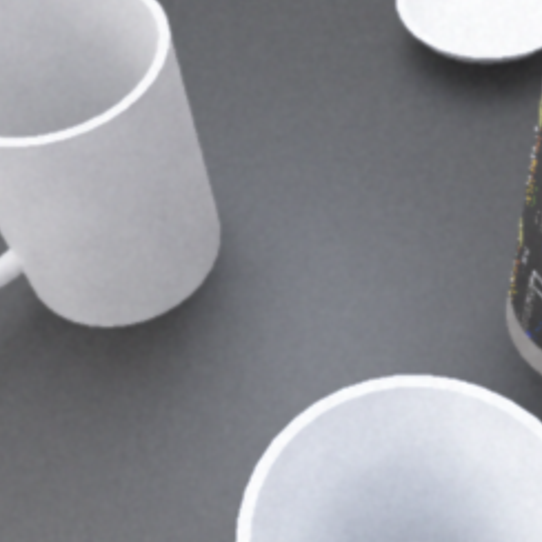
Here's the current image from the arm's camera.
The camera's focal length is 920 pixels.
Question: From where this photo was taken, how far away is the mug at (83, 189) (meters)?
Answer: 0.312 m from the camera.

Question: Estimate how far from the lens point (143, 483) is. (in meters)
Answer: It's 0.336 m away.

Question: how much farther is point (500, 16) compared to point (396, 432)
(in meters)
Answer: It's 0.192 m deeper.

